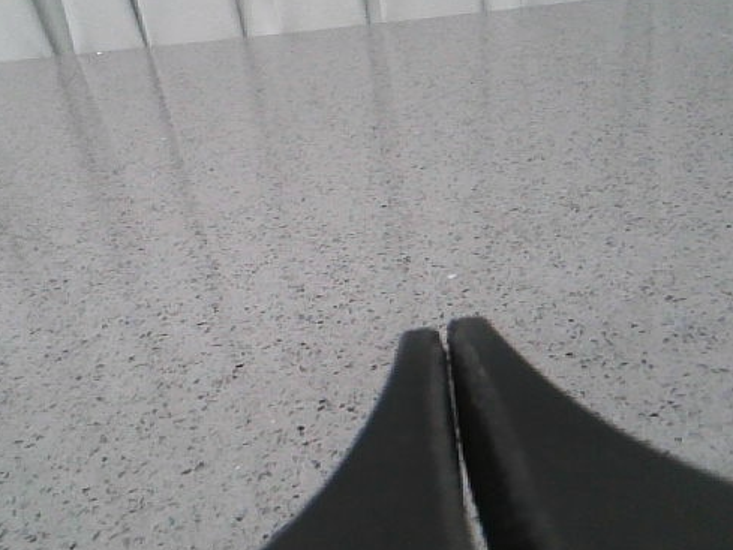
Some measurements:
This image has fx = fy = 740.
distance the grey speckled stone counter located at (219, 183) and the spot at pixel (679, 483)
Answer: 38.5 centimeters
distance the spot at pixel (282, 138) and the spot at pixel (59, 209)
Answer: 14.0 centimeters
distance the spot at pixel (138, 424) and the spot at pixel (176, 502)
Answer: 4.0 centimeters
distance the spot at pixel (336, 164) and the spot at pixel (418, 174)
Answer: 5.5 centimeters
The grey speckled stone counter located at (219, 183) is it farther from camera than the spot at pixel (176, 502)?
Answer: Yes
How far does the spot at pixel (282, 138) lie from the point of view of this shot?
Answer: 47.4 centimeters
